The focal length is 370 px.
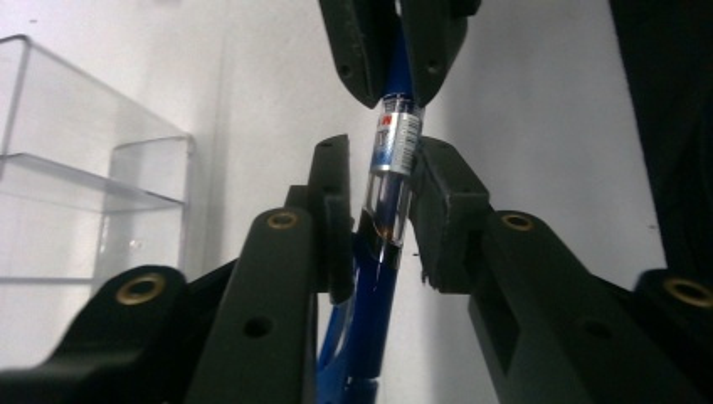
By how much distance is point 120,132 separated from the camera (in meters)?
0.224

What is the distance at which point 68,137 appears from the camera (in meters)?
0.205

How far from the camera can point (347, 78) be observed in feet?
0.321

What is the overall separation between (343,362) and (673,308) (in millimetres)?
60

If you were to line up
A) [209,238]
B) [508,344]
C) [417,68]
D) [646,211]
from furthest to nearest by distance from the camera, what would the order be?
[209,238], [646,211], [417,68], [508,344]

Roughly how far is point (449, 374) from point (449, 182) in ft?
0.344

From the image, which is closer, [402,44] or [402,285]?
[402,44]

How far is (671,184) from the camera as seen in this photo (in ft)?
0.487

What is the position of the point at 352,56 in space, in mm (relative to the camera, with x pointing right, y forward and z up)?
(-1, 93, 37)

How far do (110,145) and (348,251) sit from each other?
21.7 cm

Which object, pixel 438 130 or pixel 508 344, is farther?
pixel 438 130

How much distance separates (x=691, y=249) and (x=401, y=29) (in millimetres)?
140

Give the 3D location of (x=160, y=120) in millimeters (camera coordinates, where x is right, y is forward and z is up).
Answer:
(-117, 218, 49)

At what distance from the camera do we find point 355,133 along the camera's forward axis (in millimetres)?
182

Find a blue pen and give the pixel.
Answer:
(396,142)

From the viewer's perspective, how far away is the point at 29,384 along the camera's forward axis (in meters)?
0.036

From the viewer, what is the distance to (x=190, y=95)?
0.707ft

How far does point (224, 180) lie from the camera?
19.6cm

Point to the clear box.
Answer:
(86, 192)
